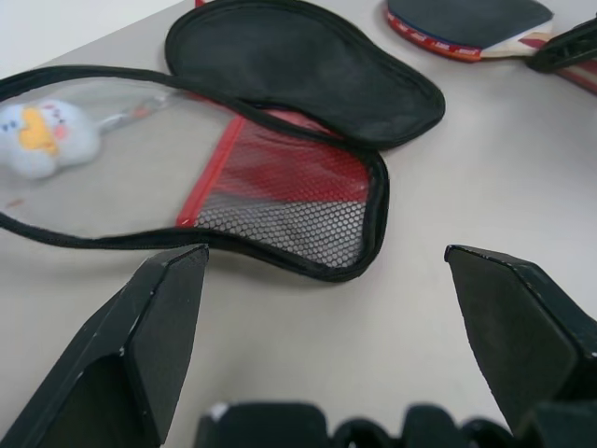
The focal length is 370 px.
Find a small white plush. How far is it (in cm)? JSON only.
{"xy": [47, 135], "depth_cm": 19.7}
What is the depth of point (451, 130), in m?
0.274
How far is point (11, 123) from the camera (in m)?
0.191
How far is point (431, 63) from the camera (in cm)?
32.6
